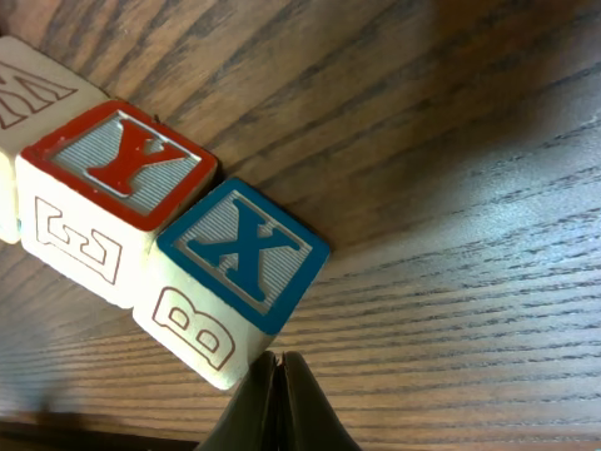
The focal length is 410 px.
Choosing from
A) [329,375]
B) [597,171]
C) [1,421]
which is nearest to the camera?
[597,171]

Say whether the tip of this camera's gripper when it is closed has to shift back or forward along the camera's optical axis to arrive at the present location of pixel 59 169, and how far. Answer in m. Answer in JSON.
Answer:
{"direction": "back", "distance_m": 0.017}

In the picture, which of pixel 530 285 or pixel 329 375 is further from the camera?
pixel 329 375

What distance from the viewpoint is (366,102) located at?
7.7 cm

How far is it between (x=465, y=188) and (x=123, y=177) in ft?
0.227

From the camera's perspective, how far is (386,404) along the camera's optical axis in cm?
13.4

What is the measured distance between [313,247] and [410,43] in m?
0.047

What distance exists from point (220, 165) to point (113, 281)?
0.036 meters

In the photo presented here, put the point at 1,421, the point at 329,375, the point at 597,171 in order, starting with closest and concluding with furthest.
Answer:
1. the point at 597,171
2. the point at 329,375
3. the point at 1,421

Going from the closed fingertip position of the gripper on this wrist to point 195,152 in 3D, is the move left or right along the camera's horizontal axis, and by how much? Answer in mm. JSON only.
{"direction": "left", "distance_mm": 18}

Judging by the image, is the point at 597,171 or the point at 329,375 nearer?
the point at 597,171

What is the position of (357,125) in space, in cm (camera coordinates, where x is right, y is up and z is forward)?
(1.1, 1.9, 8.0)

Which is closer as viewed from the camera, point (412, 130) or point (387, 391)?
point (412, 130)

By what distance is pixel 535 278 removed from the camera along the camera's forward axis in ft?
0.290

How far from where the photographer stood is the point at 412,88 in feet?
0.238

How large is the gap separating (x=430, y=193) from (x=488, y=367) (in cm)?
5.5

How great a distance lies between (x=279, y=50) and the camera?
7.6 centimetres

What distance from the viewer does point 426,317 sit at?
105mm

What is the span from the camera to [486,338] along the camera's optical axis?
0.103 metres

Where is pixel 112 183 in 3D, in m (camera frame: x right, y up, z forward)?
(-0.039, 0.009, 0.081)

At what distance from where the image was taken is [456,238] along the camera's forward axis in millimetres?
89

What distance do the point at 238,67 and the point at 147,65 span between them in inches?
0.88

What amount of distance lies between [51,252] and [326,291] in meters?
0.068

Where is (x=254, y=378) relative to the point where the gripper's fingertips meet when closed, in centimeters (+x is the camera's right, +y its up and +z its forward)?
(-0.3, 0.6, -1.9)

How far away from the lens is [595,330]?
92 mm

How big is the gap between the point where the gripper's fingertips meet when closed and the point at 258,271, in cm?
2.6

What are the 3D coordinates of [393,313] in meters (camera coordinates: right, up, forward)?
(0.024, -0.023, 0.108)
